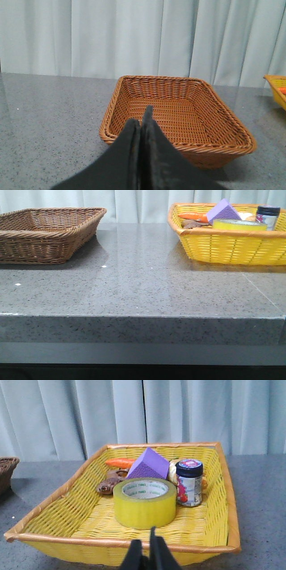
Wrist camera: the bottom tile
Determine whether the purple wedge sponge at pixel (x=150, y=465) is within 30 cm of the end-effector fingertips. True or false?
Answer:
False
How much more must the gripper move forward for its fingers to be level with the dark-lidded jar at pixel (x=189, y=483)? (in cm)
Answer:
About 35.5 cm
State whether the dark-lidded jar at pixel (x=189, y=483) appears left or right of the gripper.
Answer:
Right
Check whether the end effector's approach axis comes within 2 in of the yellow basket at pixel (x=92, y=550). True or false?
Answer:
False
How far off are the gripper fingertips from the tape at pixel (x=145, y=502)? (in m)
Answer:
About 0.312 m
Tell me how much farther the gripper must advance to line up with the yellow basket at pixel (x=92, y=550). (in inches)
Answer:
About 7.6 in
